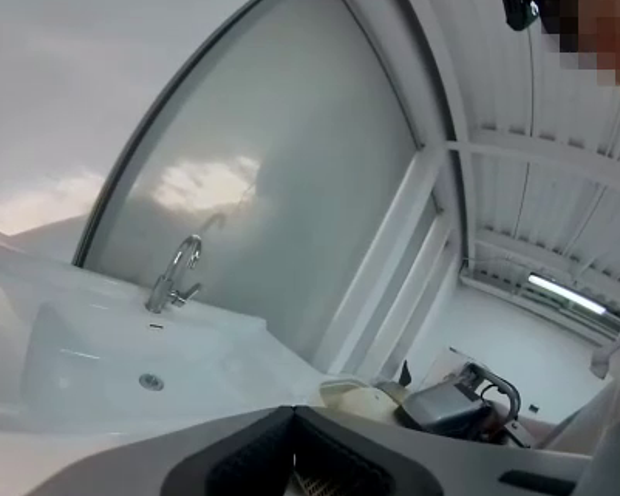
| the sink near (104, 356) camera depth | 16.6 in |
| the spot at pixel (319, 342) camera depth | 64.8 in |
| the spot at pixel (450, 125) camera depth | 72.0 in |
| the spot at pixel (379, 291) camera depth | 68.4 in |
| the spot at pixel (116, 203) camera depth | 24.2 in |
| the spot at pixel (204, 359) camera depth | 26.5 in |
